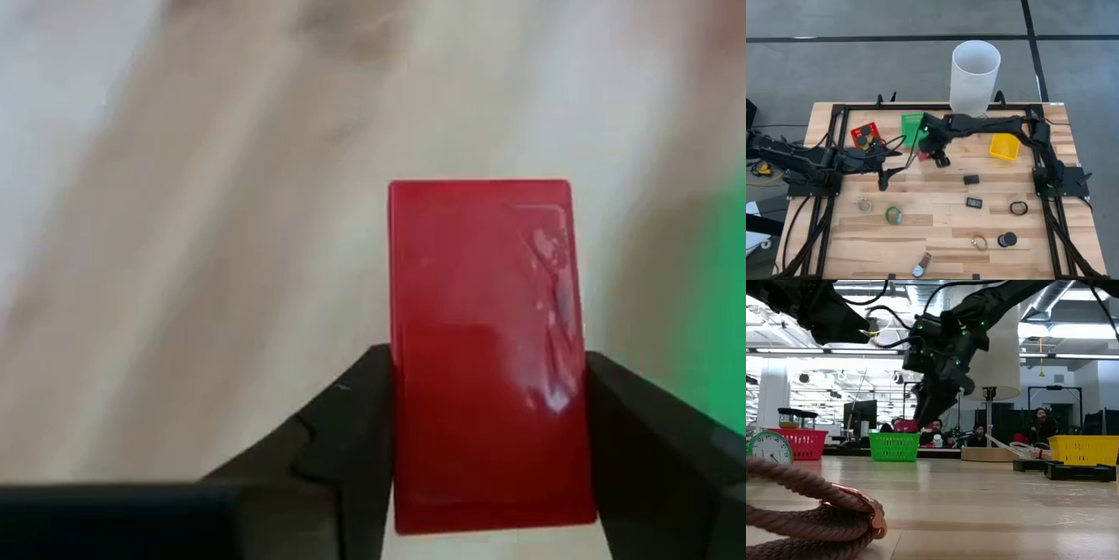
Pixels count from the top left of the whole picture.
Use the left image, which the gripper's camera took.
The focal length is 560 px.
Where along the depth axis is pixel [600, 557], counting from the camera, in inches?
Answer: Approx. 6.6 in.
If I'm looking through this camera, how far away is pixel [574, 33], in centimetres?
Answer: Approx. 19.8 cm.
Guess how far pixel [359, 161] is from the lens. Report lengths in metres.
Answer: Approx. 0.194 m.
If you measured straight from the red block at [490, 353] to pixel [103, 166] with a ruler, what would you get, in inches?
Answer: Approx. 6.3 in.
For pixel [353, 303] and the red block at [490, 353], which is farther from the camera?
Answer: Pixel [353, 303].
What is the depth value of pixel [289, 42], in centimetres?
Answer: Approx. 20.2 cm.
